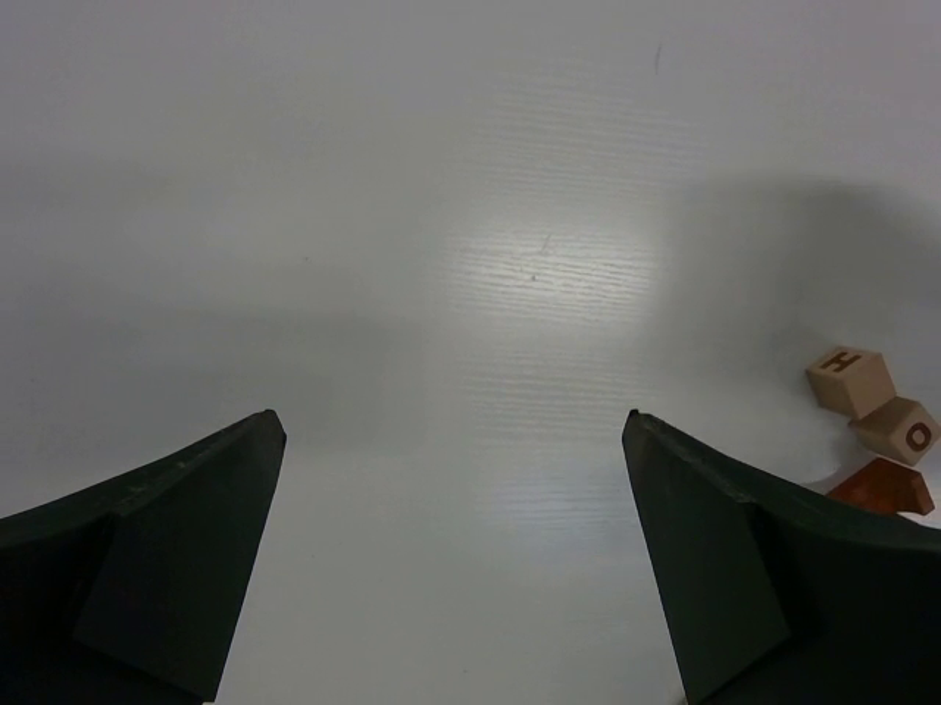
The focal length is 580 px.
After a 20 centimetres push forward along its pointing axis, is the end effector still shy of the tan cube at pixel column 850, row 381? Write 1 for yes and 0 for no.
0
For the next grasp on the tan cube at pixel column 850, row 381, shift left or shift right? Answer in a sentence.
With the gripper as reference, the tan cube at pixel column 850, row 381 sits to the right.
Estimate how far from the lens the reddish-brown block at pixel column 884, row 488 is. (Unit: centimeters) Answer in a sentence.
The camera sees the reddish-brown block at pixel column 884, row 488 at a depth of 36.4 centimetres.
